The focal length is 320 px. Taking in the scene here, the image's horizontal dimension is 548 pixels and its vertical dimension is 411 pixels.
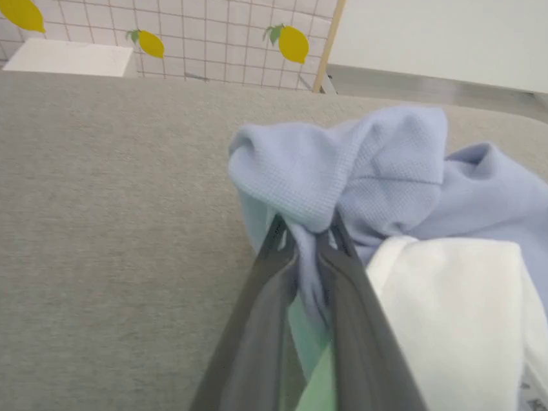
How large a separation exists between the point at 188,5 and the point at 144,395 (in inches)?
27.39

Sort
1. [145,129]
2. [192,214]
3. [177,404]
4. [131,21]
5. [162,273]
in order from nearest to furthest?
[177,404] < [162,273] < [192,214] < [145,129] < [131,21]

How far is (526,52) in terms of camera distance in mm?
971

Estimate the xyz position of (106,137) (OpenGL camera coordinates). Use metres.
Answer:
(-0.121, 0.050, -0.235)

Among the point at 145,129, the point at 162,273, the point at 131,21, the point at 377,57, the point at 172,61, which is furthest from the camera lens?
the point at 377,57

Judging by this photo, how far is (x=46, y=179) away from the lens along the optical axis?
0.204 metres

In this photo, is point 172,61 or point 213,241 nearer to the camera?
point 213,241

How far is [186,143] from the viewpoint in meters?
0.244

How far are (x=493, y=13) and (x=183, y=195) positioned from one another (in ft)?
3.649

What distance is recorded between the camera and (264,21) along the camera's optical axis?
66.5cm

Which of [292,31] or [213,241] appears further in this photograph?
[292,31]

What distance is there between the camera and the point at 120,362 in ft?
0.497

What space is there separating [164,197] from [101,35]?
64.1 centimetres

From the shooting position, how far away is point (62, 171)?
0.210 m

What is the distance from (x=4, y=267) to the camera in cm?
16.8

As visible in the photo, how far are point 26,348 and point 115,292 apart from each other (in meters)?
0.042

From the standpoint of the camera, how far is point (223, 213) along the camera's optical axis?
209 mm

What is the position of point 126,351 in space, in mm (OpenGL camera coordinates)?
(-68, -67, -154)

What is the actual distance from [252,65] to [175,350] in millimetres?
711

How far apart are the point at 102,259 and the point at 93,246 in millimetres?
11

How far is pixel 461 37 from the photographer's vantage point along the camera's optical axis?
2.990 ft

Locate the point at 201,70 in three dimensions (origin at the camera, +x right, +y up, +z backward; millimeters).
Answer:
(-169, 317, -742)

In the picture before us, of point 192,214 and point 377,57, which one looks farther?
point 377,57
